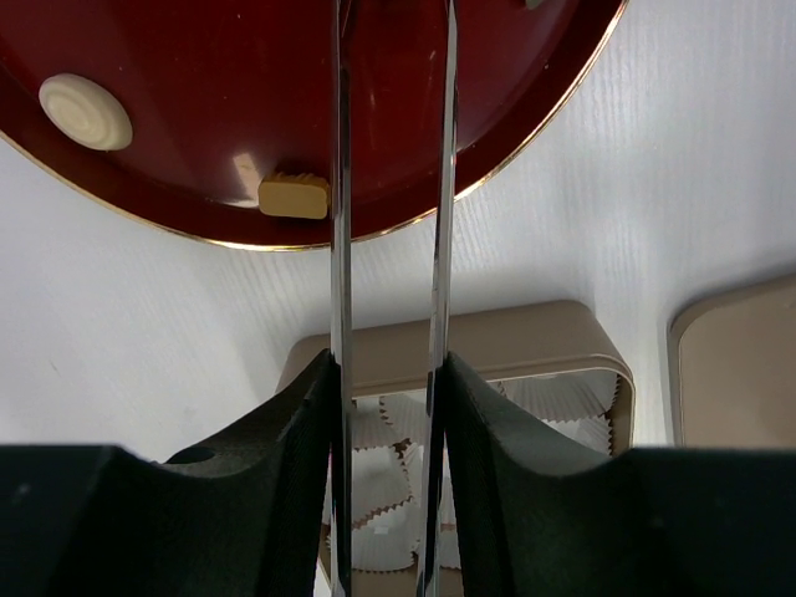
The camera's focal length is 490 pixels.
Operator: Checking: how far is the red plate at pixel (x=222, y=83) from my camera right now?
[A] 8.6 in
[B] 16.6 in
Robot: [A]
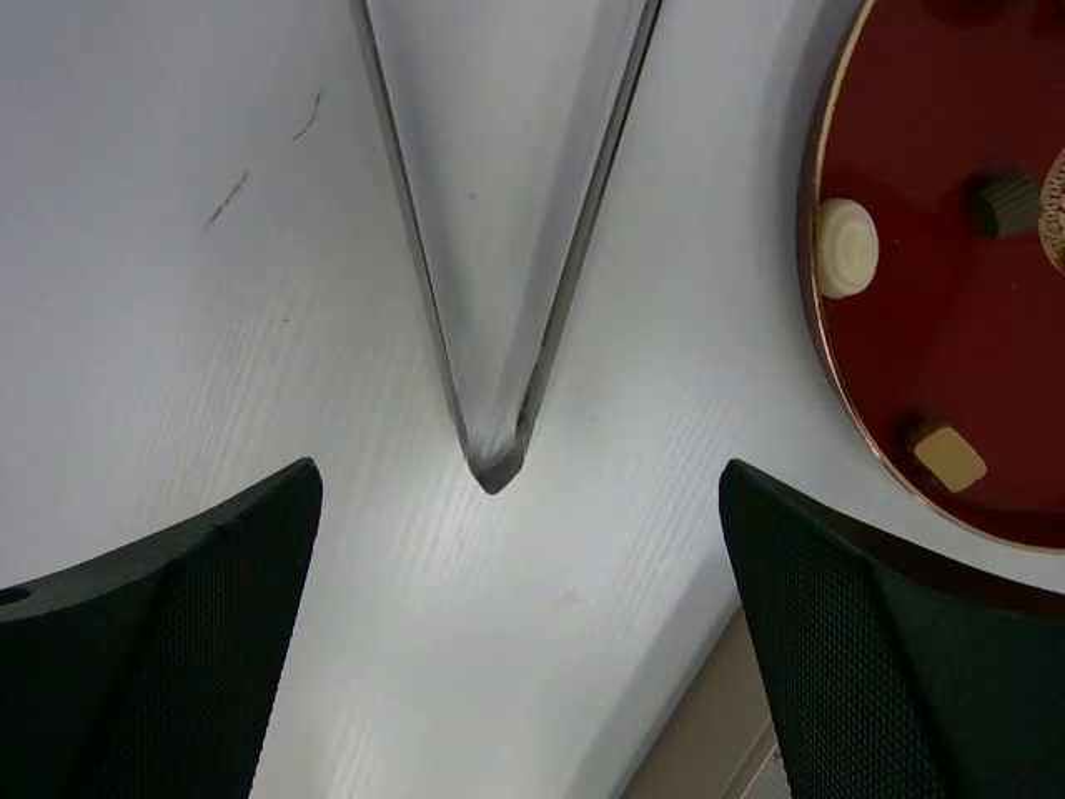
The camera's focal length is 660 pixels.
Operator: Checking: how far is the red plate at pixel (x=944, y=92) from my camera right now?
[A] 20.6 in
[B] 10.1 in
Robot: [B]
